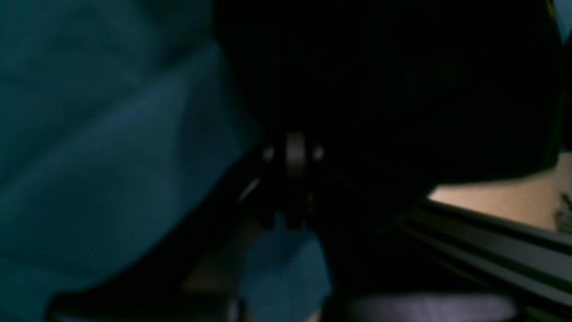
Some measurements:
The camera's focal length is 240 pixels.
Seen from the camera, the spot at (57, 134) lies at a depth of 11.1 cm.
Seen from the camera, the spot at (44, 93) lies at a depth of 10.7 cm.
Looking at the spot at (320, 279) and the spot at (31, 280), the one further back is the spot at (320, 279).
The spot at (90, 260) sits 12.0 cm from the camera.
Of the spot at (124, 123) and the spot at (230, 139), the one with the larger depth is the spot at (230, 139).
